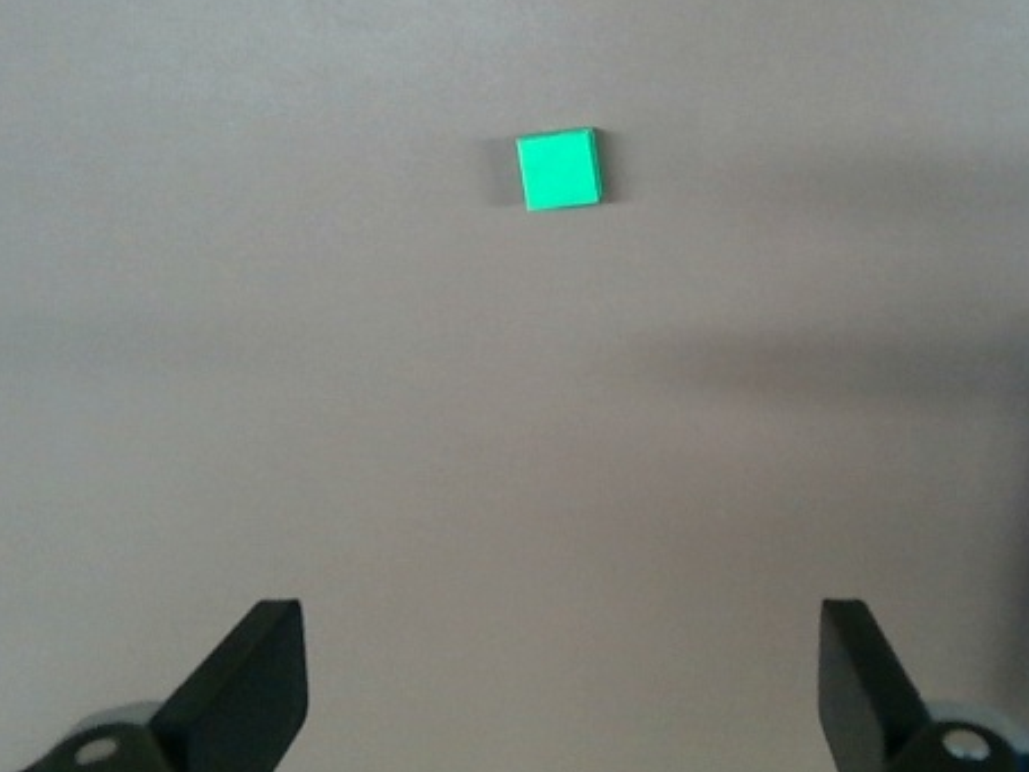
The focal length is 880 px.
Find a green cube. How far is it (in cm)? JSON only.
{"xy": [559, 159], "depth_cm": 41.3}
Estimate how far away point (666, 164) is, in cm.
44.5
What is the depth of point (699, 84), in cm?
43.4
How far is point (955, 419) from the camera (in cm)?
47.3
